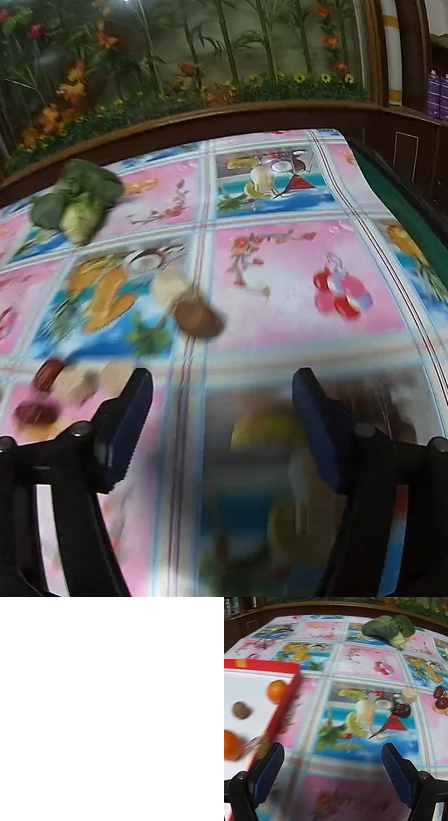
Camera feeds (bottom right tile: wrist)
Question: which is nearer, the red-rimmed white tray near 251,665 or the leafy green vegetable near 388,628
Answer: The red-rimmed white tray

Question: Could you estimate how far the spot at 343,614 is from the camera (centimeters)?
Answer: Around 99.4 centimeters

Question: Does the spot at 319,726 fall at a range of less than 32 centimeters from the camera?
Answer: Yes

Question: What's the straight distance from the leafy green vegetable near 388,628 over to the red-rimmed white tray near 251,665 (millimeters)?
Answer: Around 320 millimeters

